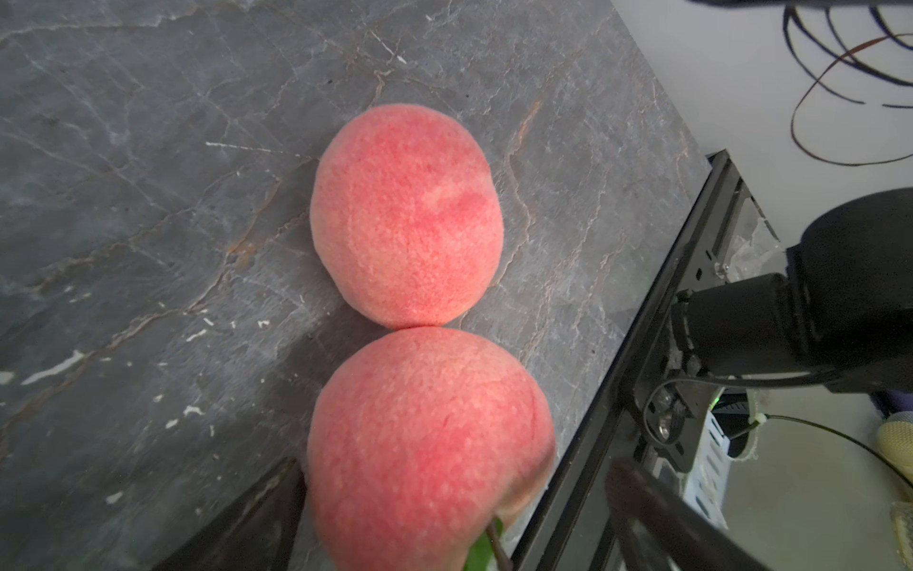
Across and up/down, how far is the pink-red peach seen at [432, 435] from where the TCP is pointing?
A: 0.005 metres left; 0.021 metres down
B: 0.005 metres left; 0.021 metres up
B

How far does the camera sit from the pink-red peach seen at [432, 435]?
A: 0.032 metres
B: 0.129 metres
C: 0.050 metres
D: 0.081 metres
D

